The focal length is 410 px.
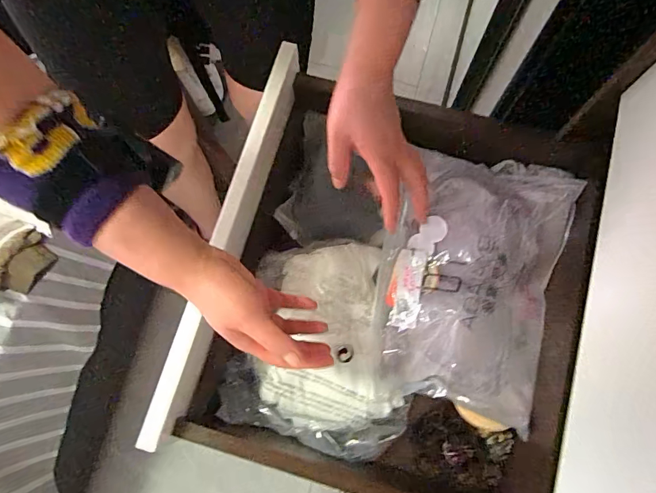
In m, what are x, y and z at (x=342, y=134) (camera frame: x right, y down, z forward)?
(0.013, -0.104, 0.402)

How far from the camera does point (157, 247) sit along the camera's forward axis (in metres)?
0.312

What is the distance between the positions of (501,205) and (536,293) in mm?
119

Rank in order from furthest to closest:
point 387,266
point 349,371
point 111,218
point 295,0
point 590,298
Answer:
point 295,0 → point 387,266 → point 349,371 → point 590,298 → point 111,218

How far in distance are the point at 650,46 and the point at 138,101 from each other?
0.632m

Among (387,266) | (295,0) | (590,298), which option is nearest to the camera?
(590,298)

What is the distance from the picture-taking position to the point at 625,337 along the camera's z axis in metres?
0.323

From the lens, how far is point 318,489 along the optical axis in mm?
1027

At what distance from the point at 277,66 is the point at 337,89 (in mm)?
152

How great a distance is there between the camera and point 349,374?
1.615 ft

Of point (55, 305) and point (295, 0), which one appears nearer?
point (295, 0)

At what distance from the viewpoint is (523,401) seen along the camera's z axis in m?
0.472

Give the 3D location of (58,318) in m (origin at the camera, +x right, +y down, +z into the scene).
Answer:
(-0.498, 0.136, 0.745)

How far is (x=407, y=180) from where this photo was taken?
1.400ft

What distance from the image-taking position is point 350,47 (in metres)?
0.379

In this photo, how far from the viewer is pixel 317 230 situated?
22.01 inches

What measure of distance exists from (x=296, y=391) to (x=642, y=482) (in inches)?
13.07

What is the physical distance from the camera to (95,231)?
0.302 m

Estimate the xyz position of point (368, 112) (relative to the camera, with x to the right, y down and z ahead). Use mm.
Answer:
(38, -122, 394)

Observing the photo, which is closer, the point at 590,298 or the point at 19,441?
the point at 590,298

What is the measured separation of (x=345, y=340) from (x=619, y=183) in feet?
1.074

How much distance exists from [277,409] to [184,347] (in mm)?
161

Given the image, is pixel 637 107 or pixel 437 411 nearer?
pixel 637 107
